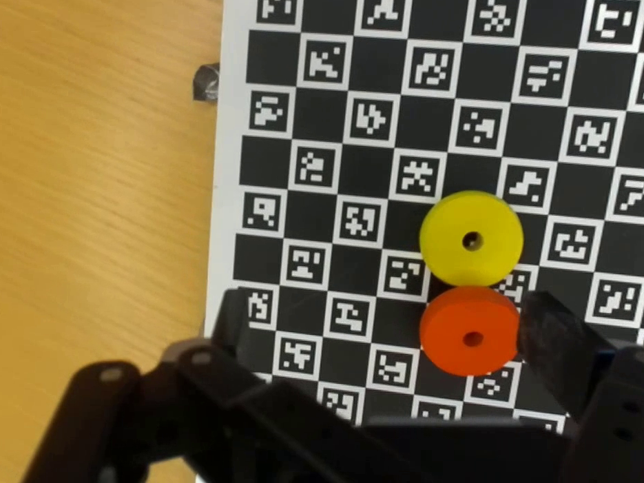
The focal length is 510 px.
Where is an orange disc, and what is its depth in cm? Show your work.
Pixel: (470, 316)
Opposite edges: (469, 286), (469, 375)
Apparent size = 375 - 286 = 89 px
Real size ≈ 3.5 cm
Distance = focal length · real size / apparent size = 510 · 3.5 / 89 = 20.1 cm
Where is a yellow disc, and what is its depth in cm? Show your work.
Pixel: (470, 230)
Opposite edges: (419, 239), (523, 237)
Apparent size = √((523 - 419)² + (239 - 237)²) = 104 px
Real size ≈ 3.6 cm
Distance = focal length · real size / apparent size = 510 · 3.6 / 104 = 17.7 cm
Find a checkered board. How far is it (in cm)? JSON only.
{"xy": [412, 94], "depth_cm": 19.0}
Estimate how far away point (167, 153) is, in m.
0.230
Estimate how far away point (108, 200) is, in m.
0.240
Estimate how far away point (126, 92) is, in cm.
22.8
